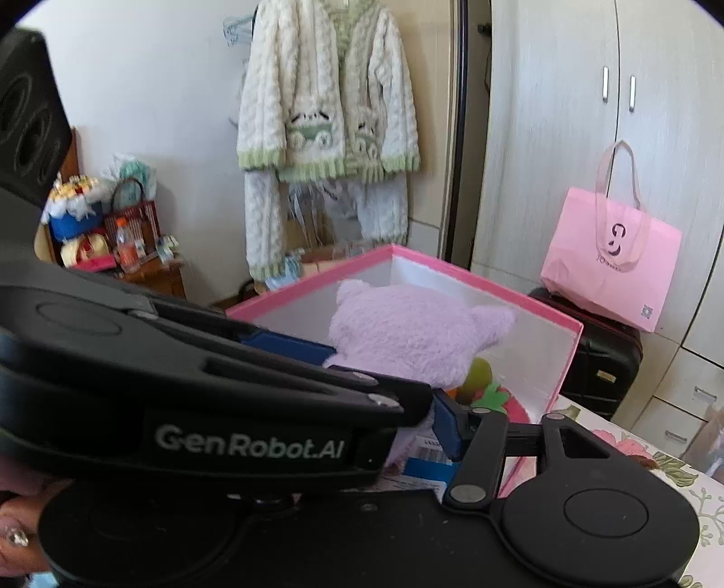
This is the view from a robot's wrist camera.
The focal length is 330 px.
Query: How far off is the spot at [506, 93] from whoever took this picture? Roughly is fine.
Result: 69 cm
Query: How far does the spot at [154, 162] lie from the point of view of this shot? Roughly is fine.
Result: 102 cm
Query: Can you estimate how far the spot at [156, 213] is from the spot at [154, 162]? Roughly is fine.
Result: 22 cm
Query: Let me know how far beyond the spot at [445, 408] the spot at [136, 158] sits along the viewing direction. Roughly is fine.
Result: 83 cm
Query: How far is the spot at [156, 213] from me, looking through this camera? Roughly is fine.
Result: 113 cm
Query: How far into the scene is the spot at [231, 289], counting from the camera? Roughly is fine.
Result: 154 cm
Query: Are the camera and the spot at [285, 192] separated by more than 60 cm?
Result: yes
